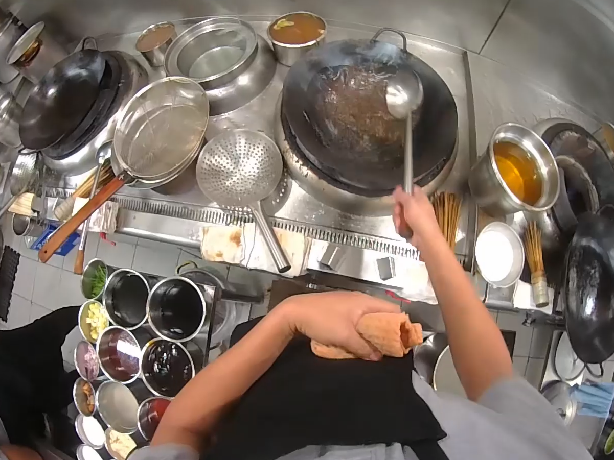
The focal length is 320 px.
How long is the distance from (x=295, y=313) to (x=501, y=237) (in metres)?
0.67

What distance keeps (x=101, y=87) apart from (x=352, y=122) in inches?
34.41

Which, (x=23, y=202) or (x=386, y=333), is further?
(x=23, y=202)

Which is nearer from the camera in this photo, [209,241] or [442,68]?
[209,241]

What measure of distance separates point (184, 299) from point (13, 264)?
2151 millimetres

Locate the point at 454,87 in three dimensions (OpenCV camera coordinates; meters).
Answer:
(0.543, -0.539, 0.989)

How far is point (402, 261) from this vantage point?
0.81m

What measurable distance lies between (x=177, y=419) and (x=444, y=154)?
0.85 metres

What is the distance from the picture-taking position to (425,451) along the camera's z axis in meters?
0.18

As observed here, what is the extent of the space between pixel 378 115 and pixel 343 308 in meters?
0.64

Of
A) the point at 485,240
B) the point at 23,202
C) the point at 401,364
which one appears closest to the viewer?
the point at 401,364

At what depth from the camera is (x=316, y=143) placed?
71.5 cm

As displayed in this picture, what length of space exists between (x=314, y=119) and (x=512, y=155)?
22.38 inches

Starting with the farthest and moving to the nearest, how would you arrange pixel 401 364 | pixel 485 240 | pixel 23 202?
pixel 23 202 > pixel 485 240 > pixel 401 364

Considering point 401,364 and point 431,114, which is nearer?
point 401,364

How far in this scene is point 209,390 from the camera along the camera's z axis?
13.15 inches

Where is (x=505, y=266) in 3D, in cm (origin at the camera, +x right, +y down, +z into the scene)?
(55.1, 8.7, 74.1)

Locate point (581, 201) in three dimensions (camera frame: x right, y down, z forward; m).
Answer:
(1.120, -0.154, 0.913)

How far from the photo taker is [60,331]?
5.185 ft

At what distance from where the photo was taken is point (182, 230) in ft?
2.90

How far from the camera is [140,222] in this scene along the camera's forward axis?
87.4cm

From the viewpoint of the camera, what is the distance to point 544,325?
1.38 m

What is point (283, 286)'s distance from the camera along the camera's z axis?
1.61 metres
